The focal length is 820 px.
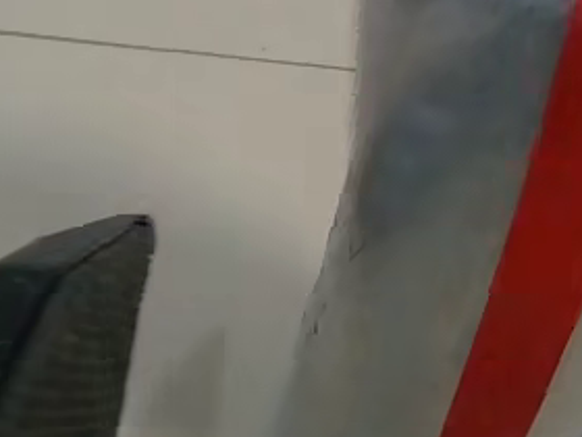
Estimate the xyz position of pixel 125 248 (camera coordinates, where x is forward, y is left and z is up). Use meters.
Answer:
(0.091, 0.018, -0.003)

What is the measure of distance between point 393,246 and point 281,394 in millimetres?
58

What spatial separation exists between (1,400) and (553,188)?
0.046m

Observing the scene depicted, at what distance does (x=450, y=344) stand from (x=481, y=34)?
0.032m

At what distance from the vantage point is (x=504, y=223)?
71 millimetres

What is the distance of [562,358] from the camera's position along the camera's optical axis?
0.080m

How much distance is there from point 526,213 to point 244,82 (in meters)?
0.148

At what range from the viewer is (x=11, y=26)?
229 millimetres

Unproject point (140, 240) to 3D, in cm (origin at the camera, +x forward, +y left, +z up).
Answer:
(9.6, 1.7, -0.2)

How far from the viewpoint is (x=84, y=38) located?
0.225 m

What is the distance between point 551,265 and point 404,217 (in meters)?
0.014

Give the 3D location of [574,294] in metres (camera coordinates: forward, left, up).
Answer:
(0.074, -0.026, -0.007)

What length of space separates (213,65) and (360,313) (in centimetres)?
13.9

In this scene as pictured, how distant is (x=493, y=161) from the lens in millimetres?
68

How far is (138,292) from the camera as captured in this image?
0.096 meters

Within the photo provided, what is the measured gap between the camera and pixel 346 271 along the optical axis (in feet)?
0.301

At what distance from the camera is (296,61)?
220 mm

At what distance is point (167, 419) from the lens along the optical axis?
128mm
